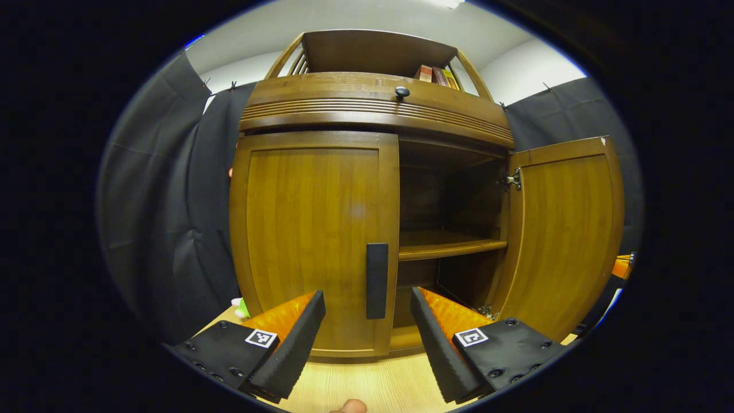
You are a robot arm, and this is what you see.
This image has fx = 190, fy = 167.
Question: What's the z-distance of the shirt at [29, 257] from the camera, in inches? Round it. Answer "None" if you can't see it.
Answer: None

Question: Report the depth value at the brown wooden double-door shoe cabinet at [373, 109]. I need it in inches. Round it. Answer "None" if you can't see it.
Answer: about 11 inches

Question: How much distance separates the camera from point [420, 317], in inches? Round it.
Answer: about 4 inches

